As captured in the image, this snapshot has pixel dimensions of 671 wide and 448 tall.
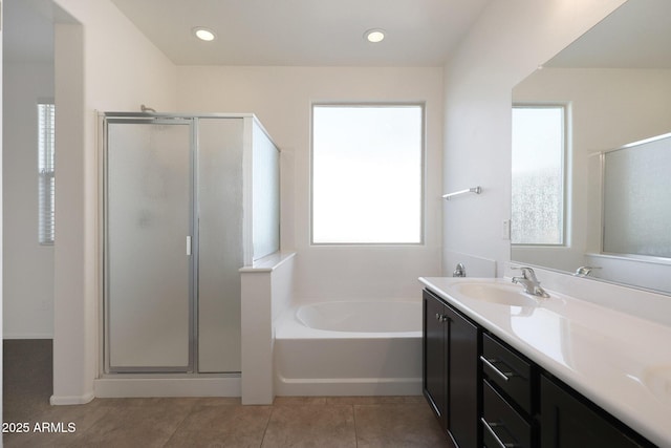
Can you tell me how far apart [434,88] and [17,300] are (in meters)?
4.58

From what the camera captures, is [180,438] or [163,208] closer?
[180,438]

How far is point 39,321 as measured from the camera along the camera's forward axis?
293 centimetres

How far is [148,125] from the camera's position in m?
2.04

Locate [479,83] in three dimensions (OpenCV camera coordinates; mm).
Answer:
(1052, -1025, 2182)

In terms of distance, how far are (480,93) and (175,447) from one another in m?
2.89

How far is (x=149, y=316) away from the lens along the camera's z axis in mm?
2064

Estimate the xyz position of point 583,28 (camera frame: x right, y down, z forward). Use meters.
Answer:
(1.08, -0.85, 1.30)

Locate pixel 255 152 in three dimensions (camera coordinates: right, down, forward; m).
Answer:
(-0.57, -0.51, 2.12)

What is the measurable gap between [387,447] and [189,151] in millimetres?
2144

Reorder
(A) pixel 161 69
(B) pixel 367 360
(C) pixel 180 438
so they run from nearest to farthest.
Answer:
1. (C) pixel 180 438
2. (B) pixel 367 360
3. (A) pixel 161 69

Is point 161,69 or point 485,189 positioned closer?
point 485,189

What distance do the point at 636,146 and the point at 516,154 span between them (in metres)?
0.71

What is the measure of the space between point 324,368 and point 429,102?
2.59m

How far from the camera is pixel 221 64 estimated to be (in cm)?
293

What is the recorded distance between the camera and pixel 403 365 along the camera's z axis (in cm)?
202

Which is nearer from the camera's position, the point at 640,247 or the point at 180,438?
the point at 640,247

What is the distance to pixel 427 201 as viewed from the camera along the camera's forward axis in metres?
3.01

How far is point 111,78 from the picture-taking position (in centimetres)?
211

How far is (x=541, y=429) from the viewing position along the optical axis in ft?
2.61

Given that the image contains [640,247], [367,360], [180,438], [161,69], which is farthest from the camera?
[161,69]

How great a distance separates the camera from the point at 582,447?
2.15 ft

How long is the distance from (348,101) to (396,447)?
9.26 feet
